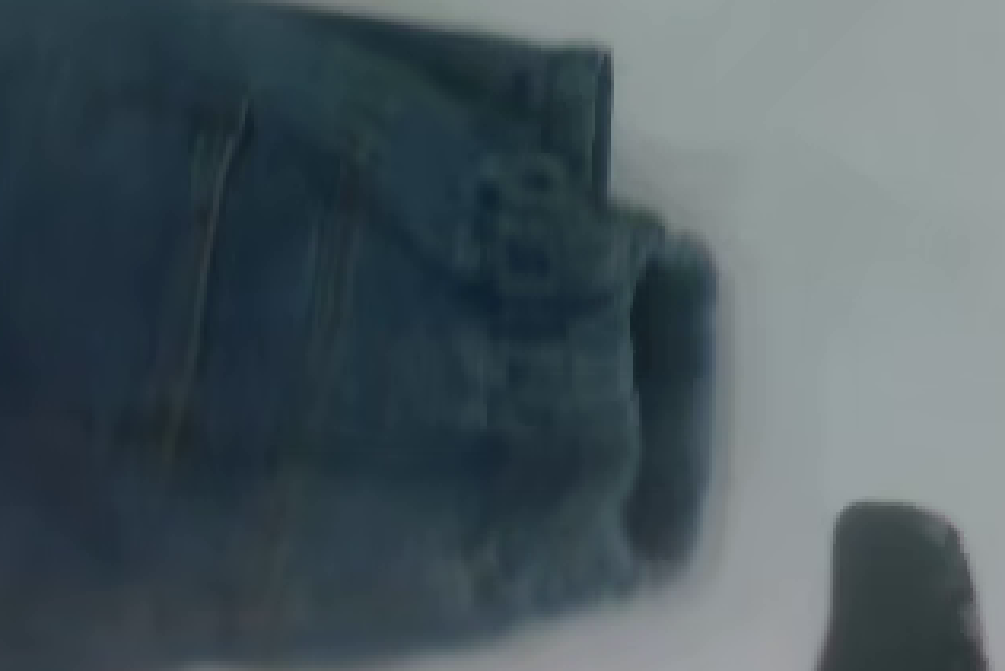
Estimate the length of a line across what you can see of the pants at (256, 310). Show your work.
True span ≈ 20.6 cm
Edge pixels: (195, 662), (310, 7)
Span in the image = √((310 − 195)² + (662 − 7)²) = 665 px
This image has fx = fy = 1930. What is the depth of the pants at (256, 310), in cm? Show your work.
Depth = focal length × true span ÷ span in the image = 1930 × 20.6 ÷ 665 = 59.8 cm
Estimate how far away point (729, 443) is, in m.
0.594
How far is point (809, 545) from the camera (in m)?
0.584
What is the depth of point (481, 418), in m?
0.542
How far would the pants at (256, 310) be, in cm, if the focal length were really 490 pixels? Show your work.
Depth = focal length × true span ÷ span in the image = 490 × 20.6 ÷ 665 = 15.2 cm
